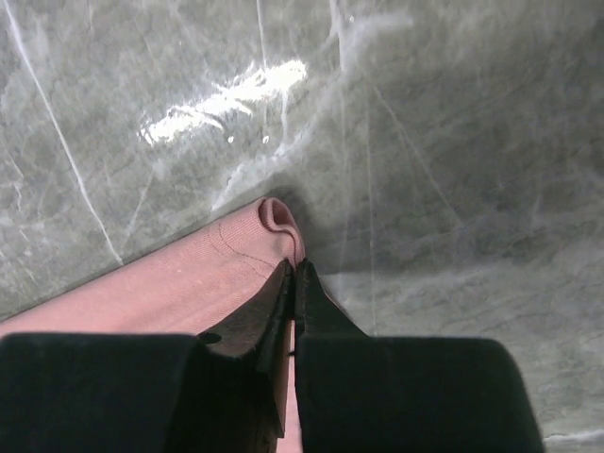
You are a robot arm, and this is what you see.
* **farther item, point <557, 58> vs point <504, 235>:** point <504, 235>
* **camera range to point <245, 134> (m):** 0.13
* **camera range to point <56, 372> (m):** 0.03
